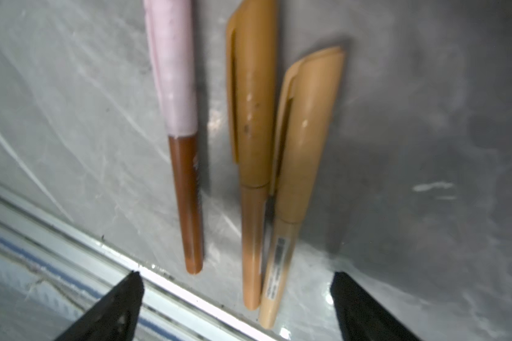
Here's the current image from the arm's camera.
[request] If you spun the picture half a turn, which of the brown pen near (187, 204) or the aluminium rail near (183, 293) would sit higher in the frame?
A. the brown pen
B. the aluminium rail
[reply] B.
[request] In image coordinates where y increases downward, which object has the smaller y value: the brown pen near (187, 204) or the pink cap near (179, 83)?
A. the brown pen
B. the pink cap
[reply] B.
